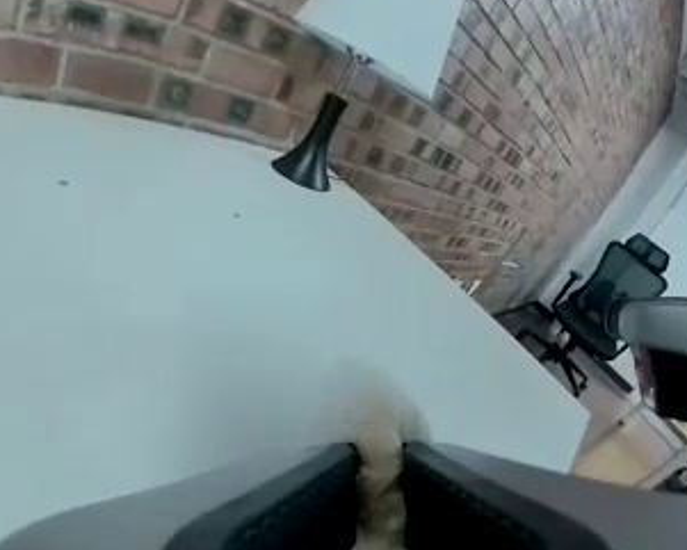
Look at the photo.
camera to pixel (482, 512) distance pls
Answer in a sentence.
The distance from the camera to pixel (482, 512) is 65 mm.

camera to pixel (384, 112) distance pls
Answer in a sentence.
The distance from the camera to pixel (384, 112) is 661 mm.

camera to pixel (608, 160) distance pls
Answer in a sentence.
The distance from the camera to pixel (608, 160) is 1777 mm.

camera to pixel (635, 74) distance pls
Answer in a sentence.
The distance from the camera to pixel (635, 74) is 1236 mm.

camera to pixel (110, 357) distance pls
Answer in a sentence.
The distance from the camera to pixel (110, 357) is 155 mm.

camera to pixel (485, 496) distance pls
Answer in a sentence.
The distance from the camera to pixel (485, 496) is 67 mm.

